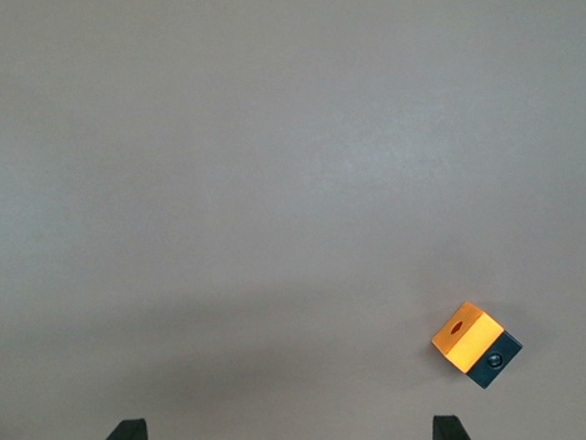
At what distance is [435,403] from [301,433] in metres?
0.188

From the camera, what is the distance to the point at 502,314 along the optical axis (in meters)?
0.629

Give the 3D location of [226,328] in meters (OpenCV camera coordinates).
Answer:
(-0.088, 0.146, 0.649)

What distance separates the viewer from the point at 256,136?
2.105 ft

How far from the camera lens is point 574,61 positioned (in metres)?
0.617

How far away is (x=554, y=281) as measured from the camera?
62.4cm

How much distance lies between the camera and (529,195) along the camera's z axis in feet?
2.048

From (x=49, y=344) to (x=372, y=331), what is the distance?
43.7cm

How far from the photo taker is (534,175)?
0.623m

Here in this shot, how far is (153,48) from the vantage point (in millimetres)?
645

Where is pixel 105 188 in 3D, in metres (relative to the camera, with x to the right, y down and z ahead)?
(-0.245, -0.041, 0.653)

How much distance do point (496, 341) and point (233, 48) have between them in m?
0.493

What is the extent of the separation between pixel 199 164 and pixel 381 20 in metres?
0.300

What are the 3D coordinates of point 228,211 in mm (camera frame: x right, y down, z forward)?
(-85, -10, 646)

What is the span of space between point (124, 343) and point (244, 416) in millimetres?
190

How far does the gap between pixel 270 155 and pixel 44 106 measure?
30.0 centimetres

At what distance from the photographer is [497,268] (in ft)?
2.060

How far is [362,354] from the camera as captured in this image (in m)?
0.640
